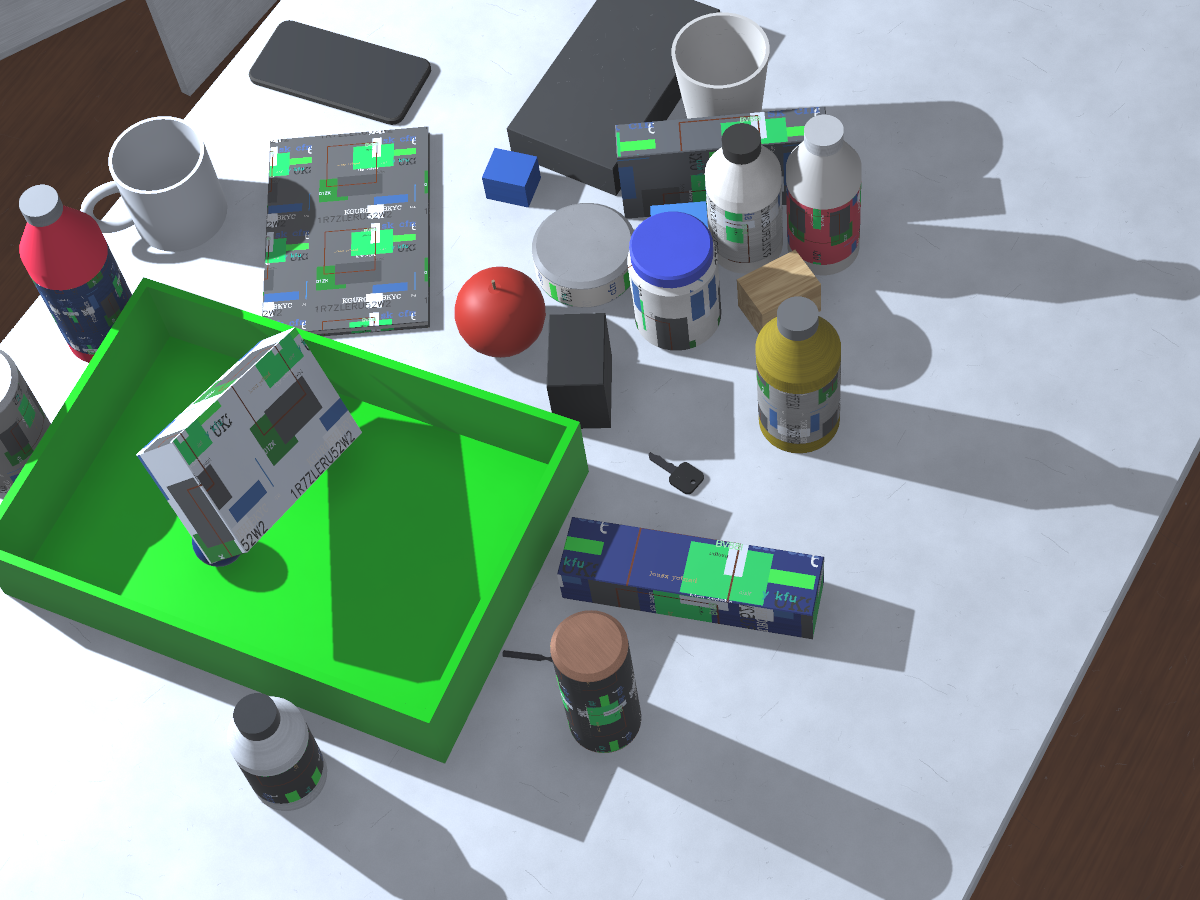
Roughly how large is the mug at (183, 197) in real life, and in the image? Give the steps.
Actual size ≈ 10.6 cm
Endpoints: (109, 158), (224, 219)
Size in the image = √((224 - 109)² + (219 - 158)²) = 130 px
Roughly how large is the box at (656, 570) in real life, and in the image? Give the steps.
Actual size ≈ 19.2 cm
Endpoints: (562, 555), (820, 598)
Size in the image = √((820 - 562)² + (598 - 555)²) = 262 px
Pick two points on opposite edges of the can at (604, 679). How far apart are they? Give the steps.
Actual size ≈ 5.2 cm
Endpoints: (560, 690), (633, 672)
Size in the image = √((633 - 560)² + (690 - 672)²) = 75 px
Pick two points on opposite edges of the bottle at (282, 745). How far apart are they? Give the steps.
Actual size ≈ 5.3 cm
Endpoints: (242, 770), (309, 730)
Size in the image = √((309 - 242)² + (770 - 730)²) = 78 px
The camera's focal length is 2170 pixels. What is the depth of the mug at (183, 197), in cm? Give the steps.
Distance from the camera = focal length · actual size / size in the image = 2170 · 10.6 / 130 = 176.9 cm
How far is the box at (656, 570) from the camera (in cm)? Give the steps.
Distance from the camera = focal length · actual size / size in the image = 2170 · 19.2 / 262 = 159.0 cm
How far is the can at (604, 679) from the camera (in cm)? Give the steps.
Distance from the camera = focal length · actual size / size in the image = 2170 · 5.2 / 75 = 150.5 cm
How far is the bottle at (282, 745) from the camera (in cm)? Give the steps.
Distance from the camera = focal length · actual size / size in the image = 2170 · 5.3 / 78 = 147.4 cm
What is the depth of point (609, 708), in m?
1.50
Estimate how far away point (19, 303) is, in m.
2.69
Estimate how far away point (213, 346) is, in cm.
176.2
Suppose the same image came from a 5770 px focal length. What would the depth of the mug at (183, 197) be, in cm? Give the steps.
Distance from the camera = focal length · actual size / size in the image = 5770 · 10.6 / 130 = 470.5 cm
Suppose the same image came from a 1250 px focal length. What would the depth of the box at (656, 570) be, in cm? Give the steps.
Distance from the camera = focal length · actual size / size in the image = 1250 · 19.2 / 262 = 91.6 cm
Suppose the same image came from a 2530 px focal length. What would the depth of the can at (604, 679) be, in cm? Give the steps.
Distance from the camera = focal length · actual size / size in the image = 2530 · 5.2 / 75 = 175.4 cm
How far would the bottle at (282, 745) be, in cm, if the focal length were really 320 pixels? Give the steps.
Distance from the camera = focal length · actual size / size in the image = 320 · 5.3 / 78 = 21.7 cm
